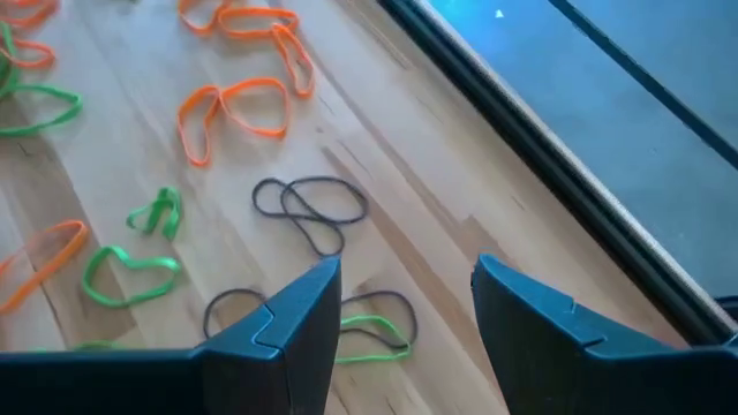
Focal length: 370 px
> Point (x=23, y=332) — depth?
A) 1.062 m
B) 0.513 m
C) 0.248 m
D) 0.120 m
C) 0.248 m
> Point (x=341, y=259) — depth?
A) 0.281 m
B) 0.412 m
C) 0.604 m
A) 0.281 m
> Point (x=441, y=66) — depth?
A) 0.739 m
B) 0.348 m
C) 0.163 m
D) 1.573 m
B) 0.348 m
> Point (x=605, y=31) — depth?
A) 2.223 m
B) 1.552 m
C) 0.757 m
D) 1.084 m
B) 1.552 m
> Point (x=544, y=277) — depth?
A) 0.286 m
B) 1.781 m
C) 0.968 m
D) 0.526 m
A) 0.286 m
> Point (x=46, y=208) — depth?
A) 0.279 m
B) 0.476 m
A) 0.279 m
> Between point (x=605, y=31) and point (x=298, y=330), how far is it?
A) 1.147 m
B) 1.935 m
B) 1.935 m
